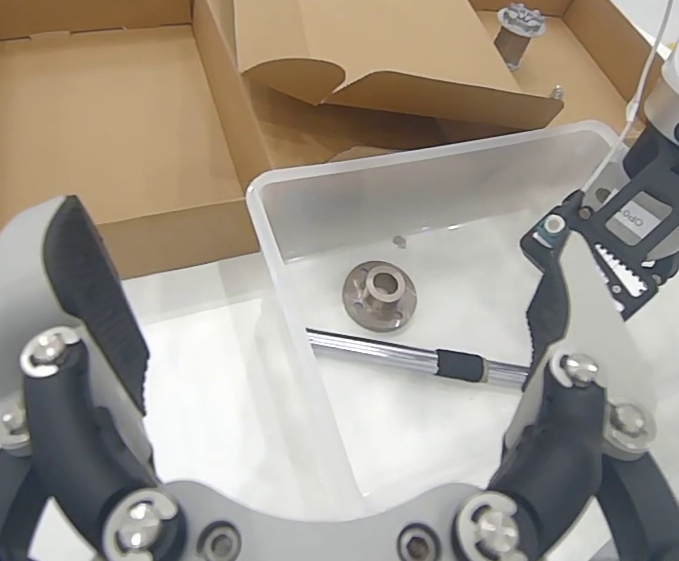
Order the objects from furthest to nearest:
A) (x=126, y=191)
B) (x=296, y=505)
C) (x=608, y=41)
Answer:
(x=608, y=41) → (x=126, y=191) → (x=296, y=505)

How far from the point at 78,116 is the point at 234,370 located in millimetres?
286

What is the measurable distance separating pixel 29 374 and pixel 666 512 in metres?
0.107

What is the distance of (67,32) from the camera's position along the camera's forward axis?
0.456 metres

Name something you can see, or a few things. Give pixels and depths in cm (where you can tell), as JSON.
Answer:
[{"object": "clear plastic bin", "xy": [424, 163]}, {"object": "round metal flange", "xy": [378, 289], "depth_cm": 38.2}, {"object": "rod", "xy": [405, 359], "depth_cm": 35.1}]

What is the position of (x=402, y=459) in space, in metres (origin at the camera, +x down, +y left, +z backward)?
(0.117, -0.041, -0.335)

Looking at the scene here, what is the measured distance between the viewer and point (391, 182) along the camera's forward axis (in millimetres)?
343

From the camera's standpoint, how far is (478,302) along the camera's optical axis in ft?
1.319

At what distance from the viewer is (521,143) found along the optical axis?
0.364 meters

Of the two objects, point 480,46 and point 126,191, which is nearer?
point 126,191

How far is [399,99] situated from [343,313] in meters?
0.165

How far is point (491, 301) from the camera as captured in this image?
0.404m

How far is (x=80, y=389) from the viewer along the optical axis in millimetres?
79

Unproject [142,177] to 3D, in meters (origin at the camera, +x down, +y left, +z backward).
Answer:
(-0.088, 0.171, -0.396)

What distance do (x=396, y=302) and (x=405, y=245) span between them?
66 mm

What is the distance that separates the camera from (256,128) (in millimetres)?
355

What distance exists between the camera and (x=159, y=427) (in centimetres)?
31.1

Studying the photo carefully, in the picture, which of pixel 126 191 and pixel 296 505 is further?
pixel 126 191
